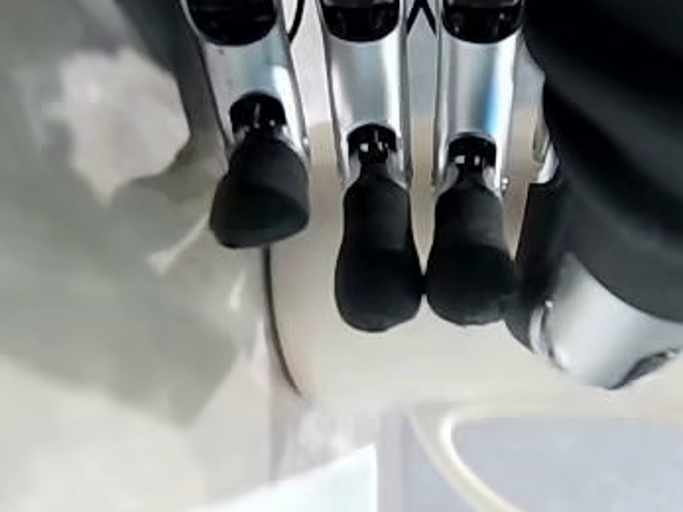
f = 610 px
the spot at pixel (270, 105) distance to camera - 133 millimeters.
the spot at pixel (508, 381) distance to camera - 175 millimeters.
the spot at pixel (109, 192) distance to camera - 114 millimeters.
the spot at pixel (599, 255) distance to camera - 83 millimeters.
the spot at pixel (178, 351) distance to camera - 139 millimeters.
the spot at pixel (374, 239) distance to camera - 137 millimeters.
